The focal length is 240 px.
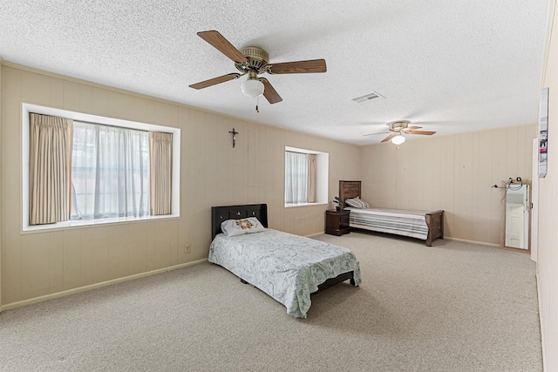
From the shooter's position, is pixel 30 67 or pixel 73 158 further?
pixel 73 158

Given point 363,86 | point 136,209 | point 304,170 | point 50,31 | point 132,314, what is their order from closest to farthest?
1. point 50,31
2. point 132,314
3. point 363,86
4. point 136,209
5. point 304,170

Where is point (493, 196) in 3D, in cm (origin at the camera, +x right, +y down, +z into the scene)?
(434, 21, 489)

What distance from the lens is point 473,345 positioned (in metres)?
1.91

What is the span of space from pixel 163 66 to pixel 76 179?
1.94 meters

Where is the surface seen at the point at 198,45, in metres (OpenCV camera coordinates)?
(-0.69, -1.20, 2.05)

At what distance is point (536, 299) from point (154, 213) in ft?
15.9

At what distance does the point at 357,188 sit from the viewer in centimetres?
691

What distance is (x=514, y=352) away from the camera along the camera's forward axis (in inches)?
71.9

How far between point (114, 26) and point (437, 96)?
3524mm

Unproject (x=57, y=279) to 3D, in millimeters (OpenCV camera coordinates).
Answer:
(-2450, 1034, 2672)

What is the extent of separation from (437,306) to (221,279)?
2.51 metres

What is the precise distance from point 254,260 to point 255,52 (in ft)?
7.20

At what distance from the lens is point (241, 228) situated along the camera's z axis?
3.77m

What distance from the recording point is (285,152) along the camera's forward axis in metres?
5.29

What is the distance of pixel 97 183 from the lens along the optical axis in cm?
325

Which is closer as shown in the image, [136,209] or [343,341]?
[343,341]

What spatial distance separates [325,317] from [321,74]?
8.08ft

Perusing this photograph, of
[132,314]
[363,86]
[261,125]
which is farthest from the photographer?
[261,125]

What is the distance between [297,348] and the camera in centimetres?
187

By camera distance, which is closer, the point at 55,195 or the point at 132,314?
the point at 132,314

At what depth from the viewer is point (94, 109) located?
9.46ft

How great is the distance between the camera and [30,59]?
2.31 m
